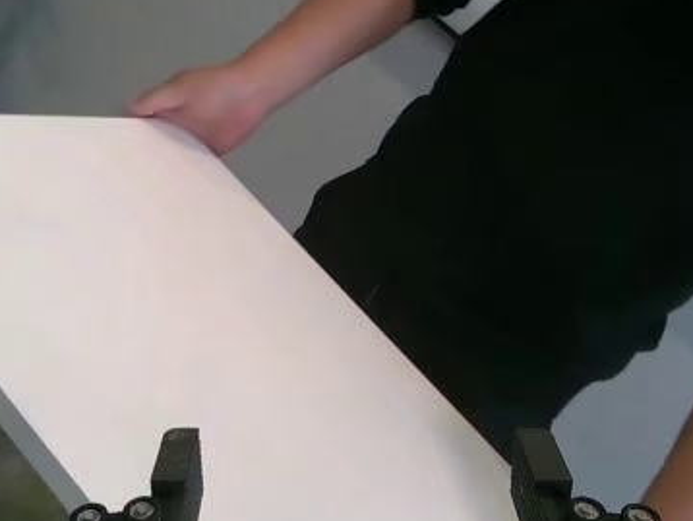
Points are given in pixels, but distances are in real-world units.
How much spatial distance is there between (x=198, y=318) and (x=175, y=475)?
0.377m

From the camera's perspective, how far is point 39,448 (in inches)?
14.19

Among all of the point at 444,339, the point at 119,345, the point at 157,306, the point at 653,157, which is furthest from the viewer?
the point at 444,339

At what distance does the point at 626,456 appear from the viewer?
1352 millimetres

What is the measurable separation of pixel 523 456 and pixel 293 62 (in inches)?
24.03

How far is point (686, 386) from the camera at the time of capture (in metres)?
1.299

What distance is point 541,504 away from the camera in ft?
0.534

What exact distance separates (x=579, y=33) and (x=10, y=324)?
0.512m

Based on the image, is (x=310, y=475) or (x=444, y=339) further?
(x=444, y=339)

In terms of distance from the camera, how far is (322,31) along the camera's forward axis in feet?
2.425

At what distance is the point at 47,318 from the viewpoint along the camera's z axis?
16.68 inches

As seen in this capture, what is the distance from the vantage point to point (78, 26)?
1.619m

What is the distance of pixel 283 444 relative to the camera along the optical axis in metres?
0.489

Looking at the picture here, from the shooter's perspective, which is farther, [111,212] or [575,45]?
[575,45]

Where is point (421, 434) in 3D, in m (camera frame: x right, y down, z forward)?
(0.059, 0.139, 0.619)

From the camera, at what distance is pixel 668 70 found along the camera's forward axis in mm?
623

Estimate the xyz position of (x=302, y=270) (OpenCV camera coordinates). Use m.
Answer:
(-0.040, 0.009, 0.697)

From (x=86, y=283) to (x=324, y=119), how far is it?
102.3 cm

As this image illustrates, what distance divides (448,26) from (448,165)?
65.6 centimetres

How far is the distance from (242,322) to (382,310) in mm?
279

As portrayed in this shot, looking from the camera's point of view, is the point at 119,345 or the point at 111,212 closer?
the point at 119,345

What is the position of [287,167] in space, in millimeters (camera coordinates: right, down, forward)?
(-117, -182, 1492)

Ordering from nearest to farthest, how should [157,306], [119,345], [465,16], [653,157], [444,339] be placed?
[119,345] → [157,306] → [653,157] → [444,339] → [465,16]
